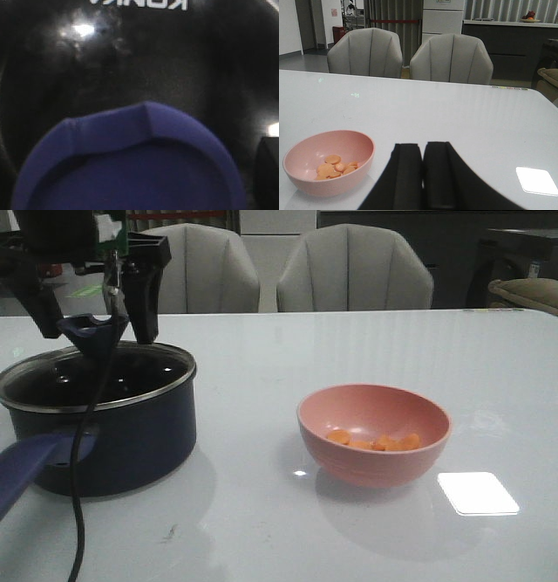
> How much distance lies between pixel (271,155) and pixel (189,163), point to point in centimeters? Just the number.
2.0
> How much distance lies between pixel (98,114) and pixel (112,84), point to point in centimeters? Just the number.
5.8
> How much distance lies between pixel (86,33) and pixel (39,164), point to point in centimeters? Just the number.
6.7
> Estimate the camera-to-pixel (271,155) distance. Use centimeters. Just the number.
10.0
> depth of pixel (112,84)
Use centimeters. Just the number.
16.4
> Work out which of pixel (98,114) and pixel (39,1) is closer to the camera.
pixel (98,114)
